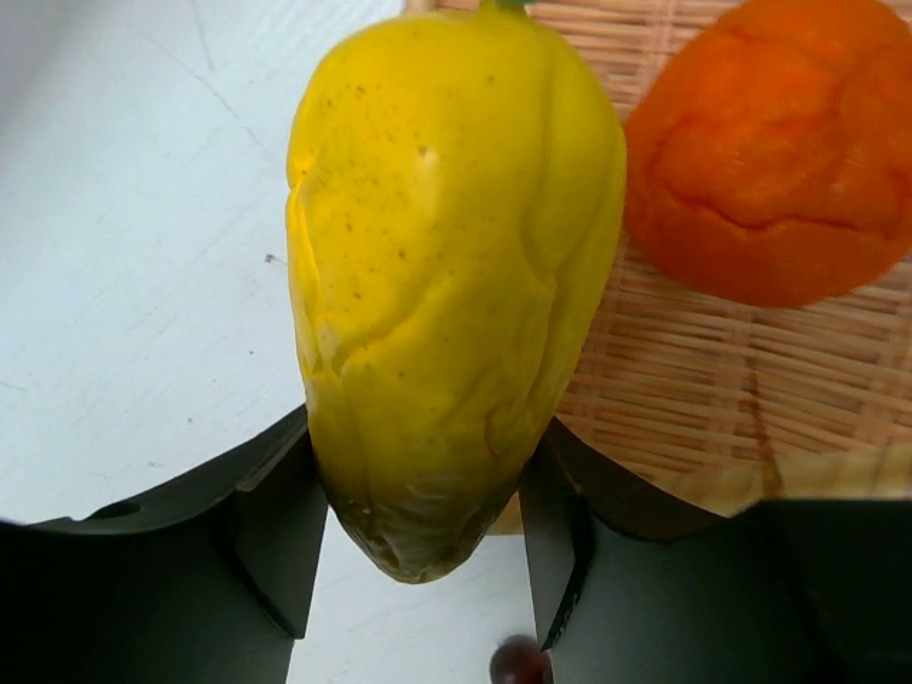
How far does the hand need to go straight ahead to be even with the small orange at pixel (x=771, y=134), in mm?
11mm or so.
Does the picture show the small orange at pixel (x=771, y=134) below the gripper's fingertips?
No.
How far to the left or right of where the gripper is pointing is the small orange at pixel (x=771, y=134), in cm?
That's 6.4cm to the right.
